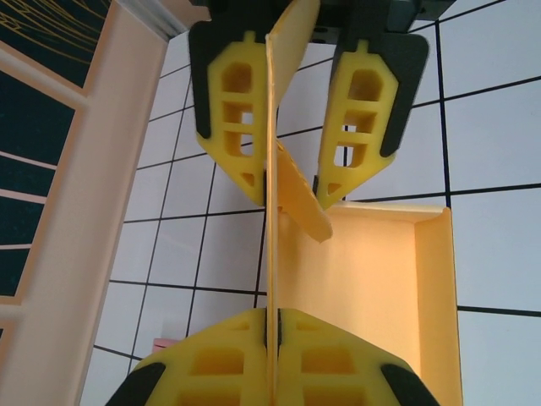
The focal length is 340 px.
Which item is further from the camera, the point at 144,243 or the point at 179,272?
the point at 144,243

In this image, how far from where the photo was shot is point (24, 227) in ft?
1.598

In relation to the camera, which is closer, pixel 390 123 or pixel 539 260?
pixel 390 123

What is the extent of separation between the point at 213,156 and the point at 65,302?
1.721 ft

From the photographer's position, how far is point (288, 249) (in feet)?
0.688

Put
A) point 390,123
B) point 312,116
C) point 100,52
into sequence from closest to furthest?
point 390,123 → point 312,116 → point 100,52

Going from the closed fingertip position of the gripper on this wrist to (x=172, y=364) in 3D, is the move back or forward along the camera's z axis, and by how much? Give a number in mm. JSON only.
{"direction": "back", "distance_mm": 31}

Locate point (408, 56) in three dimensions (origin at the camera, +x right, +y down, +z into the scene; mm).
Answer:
(45, -47, 106)

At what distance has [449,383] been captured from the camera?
19.9 cm

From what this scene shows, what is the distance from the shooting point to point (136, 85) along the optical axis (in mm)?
666

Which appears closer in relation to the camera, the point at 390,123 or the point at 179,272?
the point at 390,123

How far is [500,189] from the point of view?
0.916 ft

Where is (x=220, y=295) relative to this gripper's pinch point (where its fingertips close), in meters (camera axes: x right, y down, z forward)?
(-0.061, 0.077, 0.316)

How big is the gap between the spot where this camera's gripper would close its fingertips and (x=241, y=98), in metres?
0.077

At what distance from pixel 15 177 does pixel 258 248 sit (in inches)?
14.90

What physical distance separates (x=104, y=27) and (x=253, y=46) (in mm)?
655

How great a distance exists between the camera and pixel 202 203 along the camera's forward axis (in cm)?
47.9

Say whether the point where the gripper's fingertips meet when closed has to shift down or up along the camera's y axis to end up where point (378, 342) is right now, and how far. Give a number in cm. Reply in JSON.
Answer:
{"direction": "down", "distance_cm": 5.3}

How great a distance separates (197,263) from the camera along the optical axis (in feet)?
1.470

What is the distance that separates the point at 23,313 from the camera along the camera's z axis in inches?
18.78

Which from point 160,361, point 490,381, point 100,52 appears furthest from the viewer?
point 100,52

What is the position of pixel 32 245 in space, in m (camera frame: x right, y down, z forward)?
(-0.353, 0.061, 0.494)

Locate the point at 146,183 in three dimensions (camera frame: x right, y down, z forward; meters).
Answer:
(-0.210, -0.037, 0.573)

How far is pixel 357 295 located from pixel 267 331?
15.6cm

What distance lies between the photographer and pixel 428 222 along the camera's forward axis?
21.9cm

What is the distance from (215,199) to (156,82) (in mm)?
360

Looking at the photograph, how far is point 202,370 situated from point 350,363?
3.1cm
